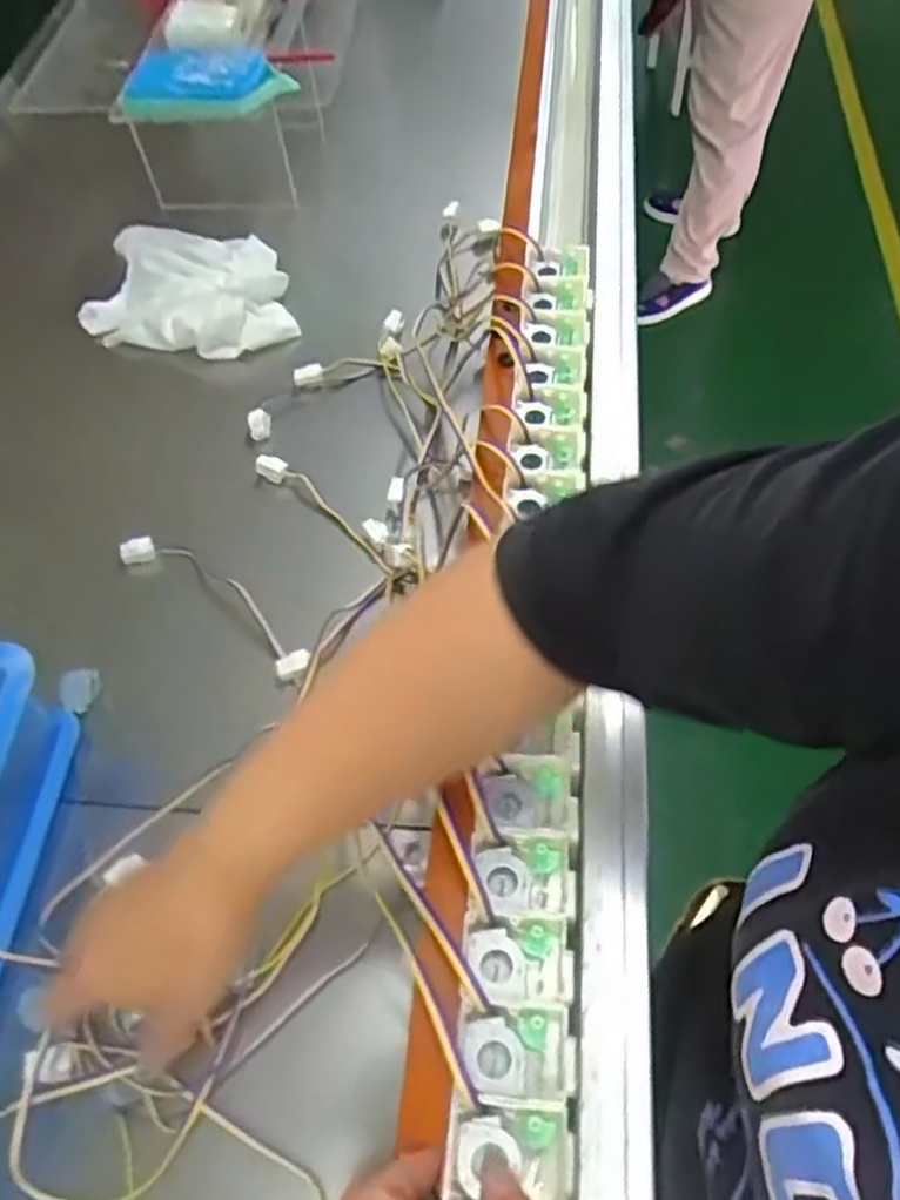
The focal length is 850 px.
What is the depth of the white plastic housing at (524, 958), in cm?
36.7
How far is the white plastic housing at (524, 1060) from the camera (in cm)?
34.6
